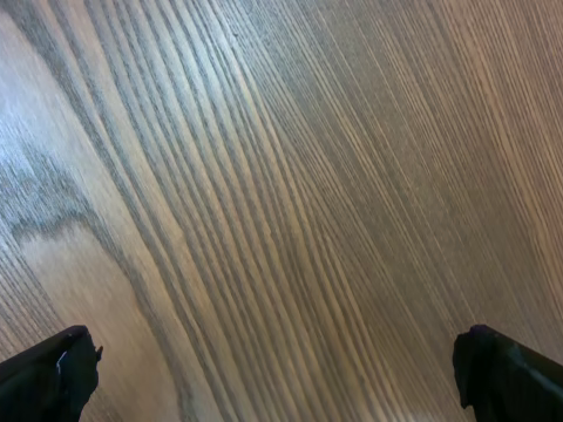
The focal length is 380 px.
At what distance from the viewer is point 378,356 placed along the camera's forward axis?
0.23 m

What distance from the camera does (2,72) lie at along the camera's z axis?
19.1cm

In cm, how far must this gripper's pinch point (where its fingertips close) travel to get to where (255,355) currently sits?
13.6

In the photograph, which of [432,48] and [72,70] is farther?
[432,48]

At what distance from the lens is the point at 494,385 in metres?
0.08

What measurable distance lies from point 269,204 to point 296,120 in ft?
0.16

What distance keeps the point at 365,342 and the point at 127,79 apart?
20.2 centimetres

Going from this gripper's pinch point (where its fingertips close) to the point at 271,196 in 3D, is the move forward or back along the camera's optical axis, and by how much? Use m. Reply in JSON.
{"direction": "forward", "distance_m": 0.120}

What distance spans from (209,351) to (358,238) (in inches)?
4.24

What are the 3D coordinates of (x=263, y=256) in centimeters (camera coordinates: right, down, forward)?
(-1.0, 2.6, 21.7)

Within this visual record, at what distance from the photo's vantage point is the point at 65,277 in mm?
202

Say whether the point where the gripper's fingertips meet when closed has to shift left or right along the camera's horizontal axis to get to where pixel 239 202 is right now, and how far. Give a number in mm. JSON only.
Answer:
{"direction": "left", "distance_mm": 23}

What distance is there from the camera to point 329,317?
0.23 meters

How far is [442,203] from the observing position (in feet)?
0.76

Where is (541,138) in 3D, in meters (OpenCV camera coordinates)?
(0.165, -0.046, 0.239)

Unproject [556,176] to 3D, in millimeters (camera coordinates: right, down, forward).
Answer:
(177, -22, 243)

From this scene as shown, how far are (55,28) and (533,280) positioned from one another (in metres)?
0.32

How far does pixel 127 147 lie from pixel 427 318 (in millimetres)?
203

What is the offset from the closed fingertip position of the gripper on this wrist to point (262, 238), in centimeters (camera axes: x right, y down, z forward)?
(-1.0, -1.8, 12.1)

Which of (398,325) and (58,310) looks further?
(398,325)

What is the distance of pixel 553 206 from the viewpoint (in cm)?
24.4

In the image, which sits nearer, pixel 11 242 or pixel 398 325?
pixel 11 242

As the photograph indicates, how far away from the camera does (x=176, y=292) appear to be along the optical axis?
0.21 meters

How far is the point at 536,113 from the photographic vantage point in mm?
237

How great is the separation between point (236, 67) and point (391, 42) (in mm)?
91
